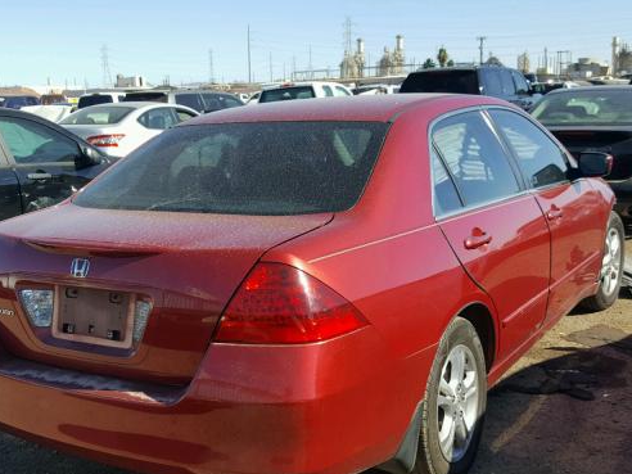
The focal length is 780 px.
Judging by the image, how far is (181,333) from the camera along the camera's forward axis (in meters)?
2.51

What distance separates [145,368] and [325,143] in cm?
128

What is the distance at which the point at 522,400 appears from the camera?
4214 millimetres

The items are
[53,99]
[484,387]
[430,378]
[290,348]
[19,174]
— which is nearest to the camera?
[290,348]

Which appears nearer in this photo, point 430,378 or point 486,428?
point 430,378

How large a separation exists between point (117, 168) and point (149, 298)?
139 centimetres

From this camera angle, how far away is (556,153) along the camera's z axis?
4886 mm

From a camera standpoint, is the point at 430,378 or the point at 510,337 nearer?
the point at 430,378

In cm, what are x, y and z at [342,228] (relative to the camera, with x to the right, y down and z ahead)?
(9, -3, 274)

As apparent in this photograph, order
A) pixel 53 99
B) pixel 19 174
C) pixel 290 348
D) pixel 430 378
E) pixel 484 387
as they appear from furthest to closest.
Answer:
pixel 53 99
pixel 19 174
pixel 484 387
pixel 430 378
pixel 290 348

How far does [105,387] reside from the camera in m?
2.62

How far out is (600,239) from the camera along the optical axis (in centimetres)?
526

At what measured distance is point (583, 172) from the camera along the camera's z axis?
499 centimetres

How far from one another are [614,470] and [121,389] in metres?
2.16

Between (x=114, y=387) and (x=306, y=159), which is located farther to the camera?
(x=306, y=159)

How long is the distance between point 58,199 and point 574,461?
16.4 feet

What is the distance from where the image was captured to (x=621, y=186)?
7897 mm

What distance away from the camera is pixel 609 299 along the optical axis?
229 inches

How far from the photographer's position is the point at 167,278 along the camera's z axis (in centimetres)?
255

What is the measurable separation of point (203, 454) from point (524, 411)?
7.04 feet

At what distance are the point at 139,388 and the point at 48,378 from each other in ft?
1.30

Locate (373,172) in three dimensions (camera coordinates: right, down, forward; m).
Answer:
(0.22, -0.25, 3.05)

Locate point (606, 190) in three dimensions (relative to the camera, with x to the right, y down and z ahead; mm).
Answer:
(2010, -318, 5530)
